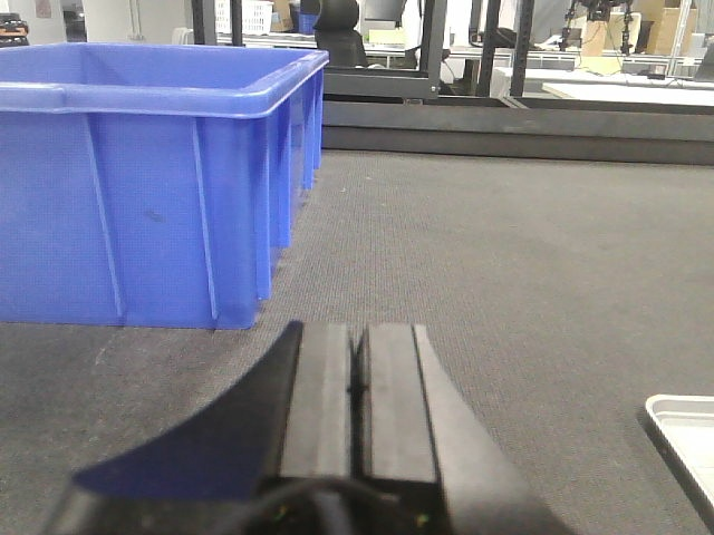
Q: Is the point at (373, 518) more in the foreground than the point at (257, 66)? Write 1 for yes and 0 for no.
A: 1
Q: Straight-line distance, the point at (35, 110) to the point at (373, 518) (millimeters)?
A: 338 mm
Q: Quick one: depth of the point at (165, 347) (millimeters)?
A: 377 mm
Q: Find the depth of the point at (353, 142). Measure in millimeters.
A: 957 mm
Q: How far back from the lens is the point at (376, 478) (millimeters)?
A: 70 mm
Q: Tell me the distance from the viewpoint to the point at (35, 110). Measure in millimeters.
A: 327 mm
Q: is the camera less than 200 mm away from the point at (137, 139)
Write 1 for yes and 0 for no.
A: 0
